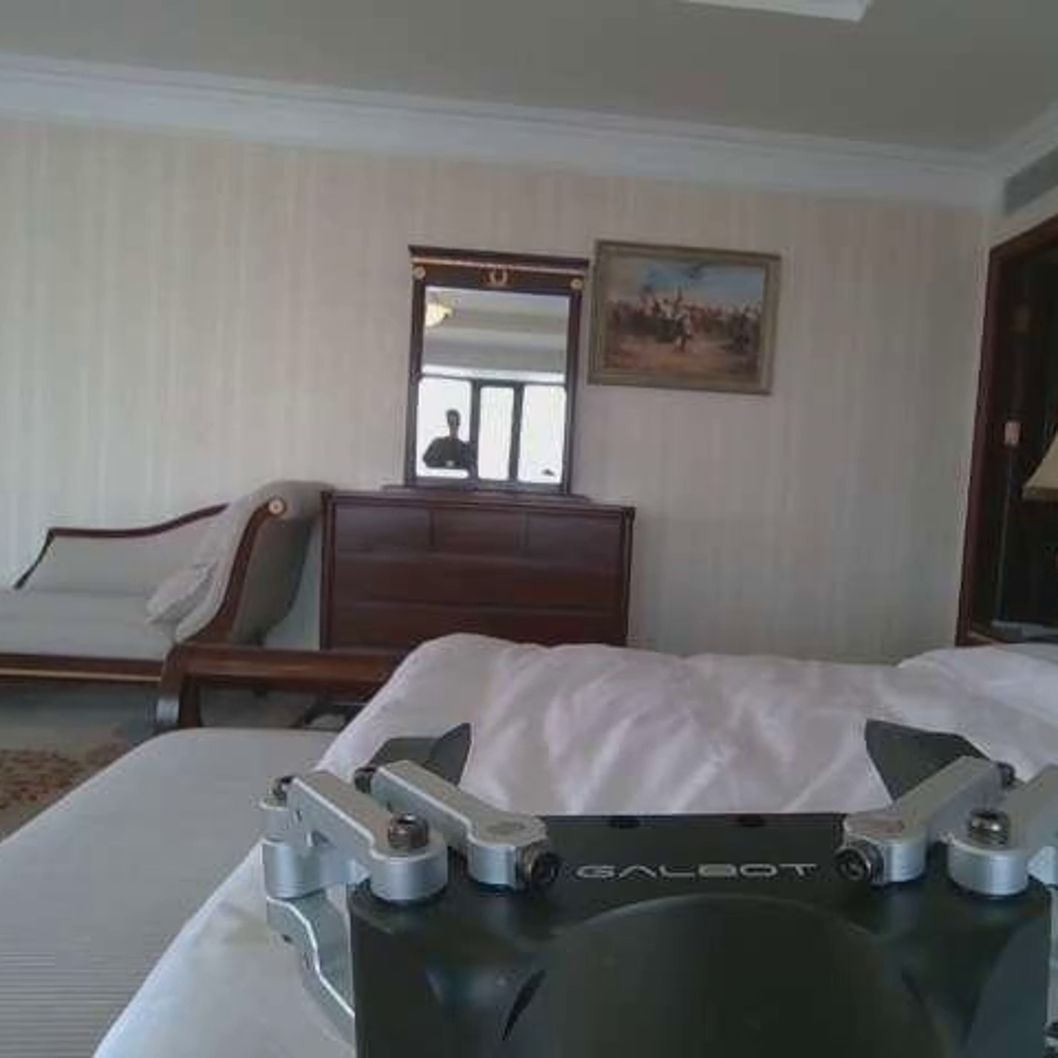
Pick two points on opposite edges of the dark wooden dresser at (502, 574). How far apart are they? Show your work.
True span ≈ 113.4 cm
Opposite edges: (322, 574), (627, 574)
Span in pixels = 627 - 322 = 305 px
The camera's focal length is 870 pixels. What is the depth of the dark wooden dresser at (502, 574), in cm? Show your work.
Depth = focal length * true span / span in pixels = 870 * 113.4 / 305 = 323.5 cm
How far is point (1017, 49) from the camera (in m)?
2.904
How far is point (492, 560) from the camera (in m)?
3.281
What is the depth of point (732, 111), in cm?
349.1
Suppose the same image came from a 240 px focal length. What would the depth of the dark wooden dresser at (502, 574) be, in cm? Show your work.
Depth = focal length * true span / span in pixels = 240 * 113.4 / 305 = 89.2 cm
